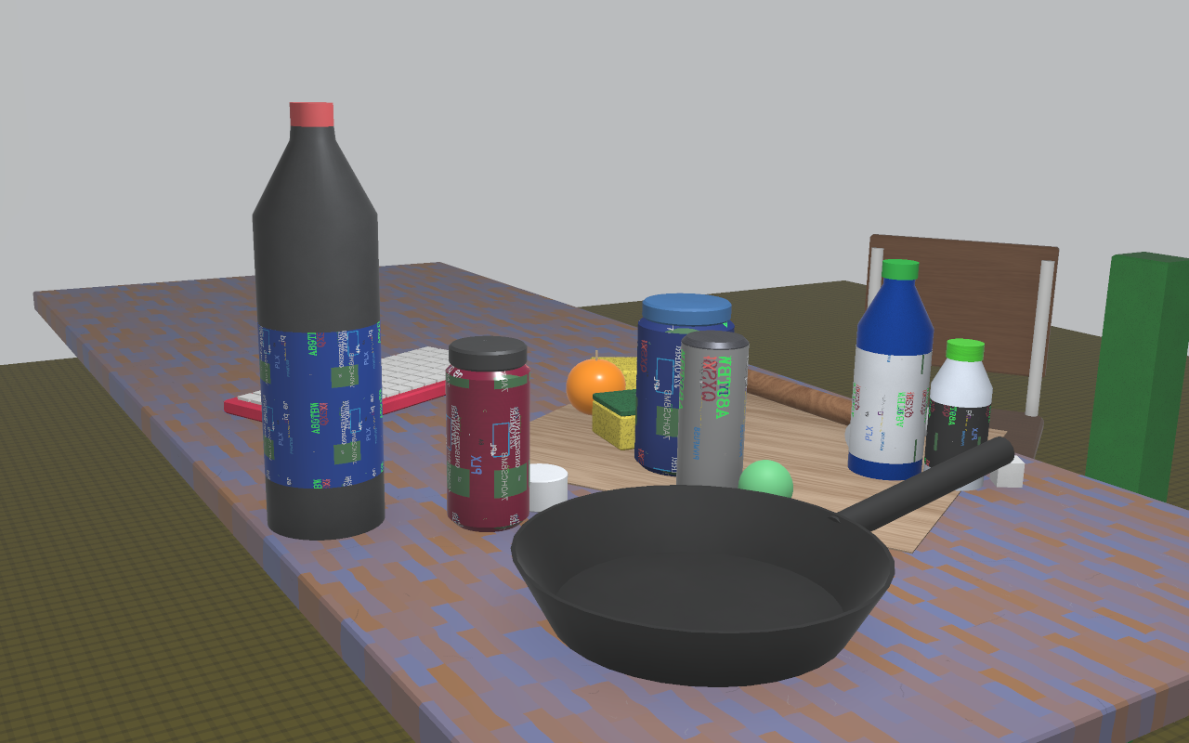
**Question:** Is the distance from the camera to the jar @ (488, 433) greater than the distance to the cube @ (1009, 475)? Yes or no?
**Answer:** No

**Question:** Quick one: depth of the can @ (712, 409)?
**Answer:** 944 millimeters

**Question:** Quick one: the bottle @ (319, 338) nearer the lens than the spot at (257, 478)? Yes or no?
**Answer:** Yes

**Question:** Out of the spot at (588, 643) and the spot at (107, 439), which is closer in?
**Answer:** The spot at (588, 643)

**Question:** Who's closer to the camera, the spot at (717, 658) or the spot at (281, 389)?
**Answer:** The spot at (717, 658)

